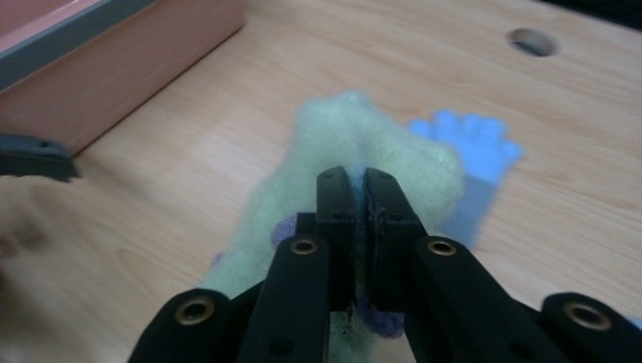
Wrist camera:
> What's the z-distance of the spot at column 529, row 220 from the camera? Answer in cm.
Approximately 23.5 cm.
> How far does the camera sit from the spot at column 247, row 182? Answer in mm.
243 mm from the camera.
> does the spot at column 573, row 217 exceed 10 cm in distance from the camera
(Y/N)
Y
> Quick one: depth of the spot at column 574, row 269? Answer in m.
It's about 0.217 m away.
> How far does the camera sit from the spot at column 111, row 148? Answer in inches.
I'd say 10.0 in.
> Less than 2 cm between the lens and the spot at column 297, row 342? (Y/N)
N
